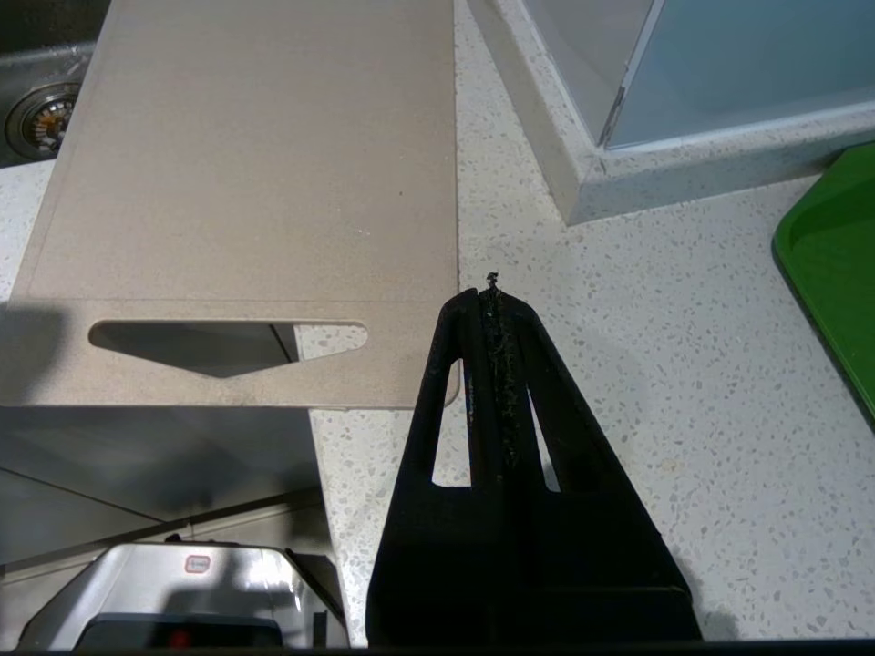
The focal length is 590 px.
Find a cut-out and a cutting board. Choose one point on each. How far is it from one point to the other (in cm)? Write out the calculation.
Cut-out: pixel (223, 349), depth ≈ 32.3 cm
Cutting board: pixel (252, 197), depth ≈ 34.8 cm
Offset across the image ≈ 9.0 cm
Depth offset = 34.8 - 32.3 = 2.5 cm
Total distance = √(offset across the image² + depth offset²) = √(9.0² + 2.5²) = 9.3 cm
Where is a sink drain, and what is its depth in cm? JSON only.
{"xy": [41, 115], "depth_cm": 67.3}
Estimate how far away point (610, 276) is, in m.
0.325
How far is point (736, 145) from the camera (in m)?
0.333
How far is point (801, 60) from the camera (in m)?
0.299
